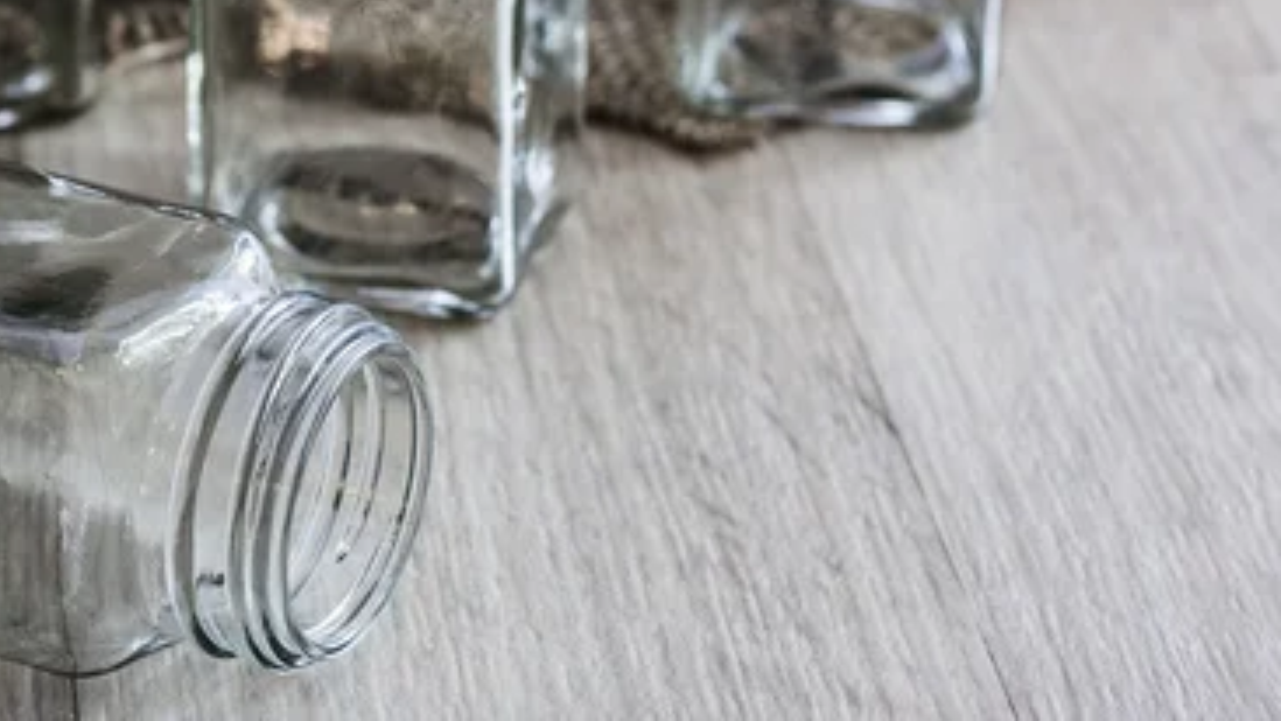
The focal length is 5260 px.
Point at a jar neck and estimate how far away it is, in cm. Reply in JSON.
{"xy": [299, 484], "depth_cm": 55.7}
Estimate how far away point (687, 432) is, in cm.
60.9
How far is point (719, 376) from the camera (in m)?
0.619
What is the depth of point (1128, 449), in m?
0.605
